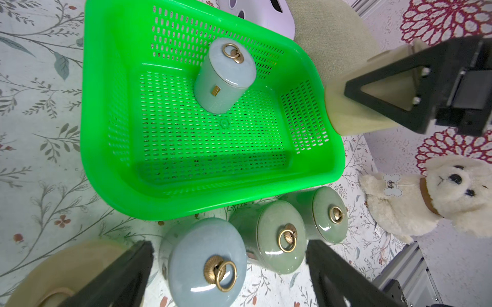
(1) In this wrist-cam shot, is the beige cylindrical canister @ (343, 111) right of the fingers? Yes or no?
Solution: Yes.
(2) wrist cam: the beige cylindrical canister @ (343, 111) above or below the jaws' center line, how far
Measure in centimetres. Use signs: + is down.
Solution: -3.5
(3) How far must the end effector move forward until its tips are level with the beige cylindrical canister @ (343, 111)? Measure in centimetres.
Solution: 14.3
